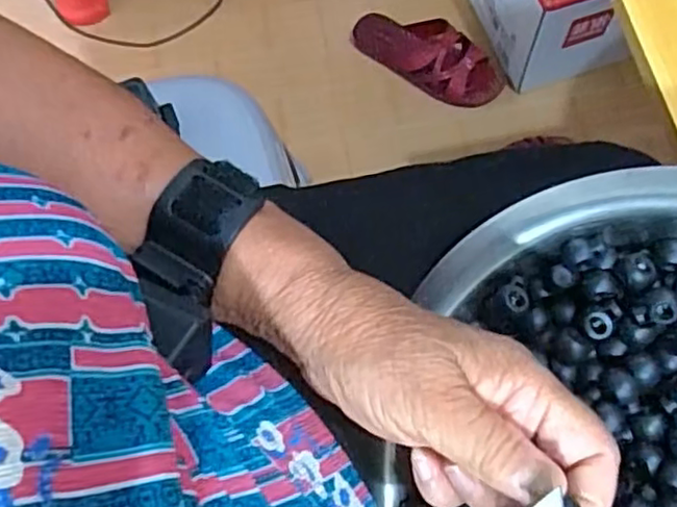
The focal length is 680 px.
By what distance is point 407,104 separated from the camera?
99.9 cm

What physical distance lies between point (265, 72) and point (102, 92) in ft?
2.390

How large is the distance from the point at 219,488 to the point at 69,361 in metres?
0.070

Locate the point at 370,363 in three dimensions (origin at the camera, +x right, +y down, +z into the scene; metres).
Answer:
(0.012, 0.039, 0.255)

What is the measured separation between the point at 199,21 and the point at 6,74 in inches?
31.32

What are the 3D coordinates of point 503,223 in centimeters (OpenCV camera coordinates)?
(8.6, -1.6, 35.1)

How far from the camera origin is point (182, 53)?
997mm

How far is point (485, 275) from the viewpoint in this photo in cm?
36.0

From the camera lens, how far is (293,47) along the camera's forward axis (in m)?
1.001

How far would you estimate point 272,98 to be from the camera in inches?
39.75

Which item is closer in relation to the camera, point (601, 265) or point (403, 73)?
point (601, 265)

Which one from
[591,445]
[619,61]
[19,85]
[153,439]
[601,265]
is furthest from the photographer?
[619,61]

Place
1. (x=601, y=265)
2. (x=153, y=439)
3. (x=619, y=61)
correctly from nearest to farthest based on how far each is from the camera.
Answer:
1. (x=153, y=439)
2. (x=601, y=265)
3. (x=619, y=61)

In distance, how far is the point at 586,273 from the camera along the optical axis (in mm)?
344

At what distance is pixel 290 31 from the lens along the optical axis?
3.326 feet

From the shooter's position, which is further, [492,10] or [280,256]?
[492,10]

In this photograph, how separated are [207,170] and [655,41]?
0.973 feet

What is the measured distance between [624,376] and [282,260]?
0.588ft

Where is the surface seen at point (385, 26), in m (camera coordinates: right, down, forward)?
(0.071, -0.337, 0.981)

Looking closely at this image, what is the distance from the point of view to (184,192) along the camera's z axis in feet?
0.921

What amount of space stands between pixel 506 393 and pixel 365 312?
0.200 feet

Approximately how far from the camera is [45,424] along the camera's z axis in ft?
0.576
